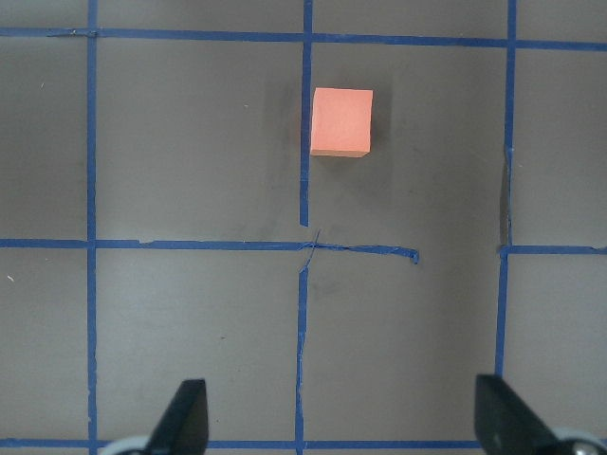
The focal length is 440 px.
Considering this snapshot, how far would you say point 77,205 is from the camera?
0.50m

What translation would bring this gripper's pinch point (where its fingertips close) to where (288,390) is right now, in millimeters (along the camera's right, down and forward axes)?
(-31, 132, 359)

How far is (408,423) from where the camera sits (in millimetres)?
525

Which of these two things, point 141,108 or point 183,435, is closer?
point 183,435

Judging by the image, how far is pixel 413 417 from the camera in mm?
525

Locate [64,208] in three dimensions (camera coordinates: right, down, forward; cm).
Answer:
(-27.4, -2.4, 50.3)

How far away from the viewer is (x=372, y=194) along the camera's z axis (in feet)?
1.68

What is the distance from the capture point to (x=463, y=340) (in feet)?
1.72

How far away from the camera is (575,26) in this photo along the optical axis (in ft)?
1.68

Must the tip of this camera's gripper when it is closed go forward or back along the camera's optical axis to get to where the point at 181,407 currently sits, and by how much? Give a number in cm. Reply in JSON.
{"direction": "back", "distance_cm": 3.5}

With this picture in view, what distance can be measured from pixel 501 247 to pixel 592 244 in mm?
111

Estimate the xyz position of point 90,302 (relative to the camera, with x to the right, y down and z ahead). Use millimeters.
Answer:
(-248, 85, 509)

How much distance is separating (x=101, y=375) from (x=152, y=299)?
10.8 cm

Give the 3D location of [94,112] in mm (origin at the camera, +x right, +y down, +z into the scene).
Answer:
(-239, -133, 499)

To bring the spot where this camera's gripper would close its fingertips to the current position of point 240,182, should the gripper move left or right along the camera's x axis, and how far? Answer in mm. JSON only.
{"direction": "left", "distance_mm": 86}

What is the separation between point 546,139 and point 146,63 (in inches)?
18.54

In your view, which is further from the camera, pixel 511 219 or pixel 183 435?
pixel 511 219

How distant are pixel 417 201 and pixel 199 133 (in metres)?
0.26

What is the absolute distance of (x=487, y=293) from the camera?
20.53 inches

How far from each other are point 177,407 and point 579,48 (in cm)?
58.7

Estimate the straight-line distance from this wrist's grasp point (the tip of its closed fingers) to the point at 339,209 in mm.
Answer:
362

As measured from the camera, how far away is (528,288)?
1.715 ft

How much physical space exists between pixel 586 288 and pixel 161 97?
1.796ft

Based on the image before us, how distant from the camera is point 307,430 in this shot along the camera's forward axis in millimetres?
522
